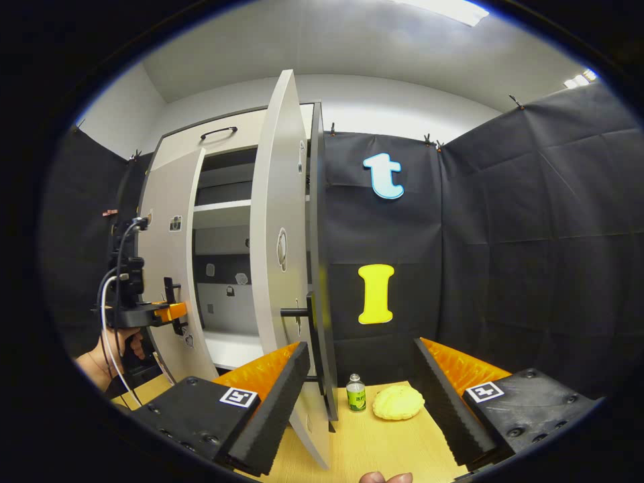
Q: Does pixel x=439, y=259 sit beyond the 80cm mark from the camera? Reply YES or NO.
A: YES.
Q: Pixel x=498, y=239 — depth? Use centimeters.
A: 69.1
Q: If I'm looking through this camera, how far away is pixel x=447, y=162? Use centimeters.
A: 103.1
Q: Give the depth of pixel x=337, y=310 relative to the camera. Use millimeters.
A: 961
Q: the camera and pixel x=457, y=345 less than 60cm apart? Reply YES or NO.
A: NO.
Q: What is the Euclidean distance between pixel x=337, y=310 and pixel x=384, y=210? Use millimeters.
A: 598
